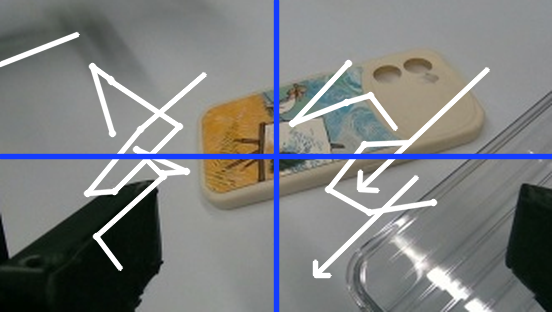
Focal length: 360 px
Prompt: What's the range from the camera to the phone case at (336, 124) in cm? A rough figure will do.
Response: ~22 cm

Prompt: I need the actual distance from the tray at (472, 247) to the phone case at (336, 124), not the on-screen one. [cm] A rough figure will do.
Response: ~10 cm

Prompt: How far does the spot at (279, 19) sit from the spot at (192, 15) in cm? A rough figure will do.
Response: ~9 cm

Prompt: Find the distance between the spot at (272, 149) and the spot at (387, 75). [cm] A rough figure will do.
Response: ~9 cm

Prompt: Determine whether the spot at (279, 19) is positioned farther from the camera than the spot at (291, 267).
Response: yes

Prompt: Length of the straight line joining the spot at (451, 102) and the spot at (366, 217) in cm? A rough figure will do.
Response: ~9 cm

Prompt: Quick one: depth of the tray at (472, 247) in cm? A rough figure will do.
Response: ~16 cm

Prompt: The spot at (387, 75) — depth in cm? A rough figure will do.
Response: ~24 cm

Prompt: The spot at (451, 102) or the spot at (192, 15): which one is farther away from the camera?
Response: the spot at (192, 15)

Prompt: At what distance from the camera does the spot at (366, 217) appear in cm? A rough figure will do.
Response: ~19 cm

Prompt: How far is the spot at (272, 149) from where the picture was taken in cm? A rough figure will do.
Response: ~21 cm

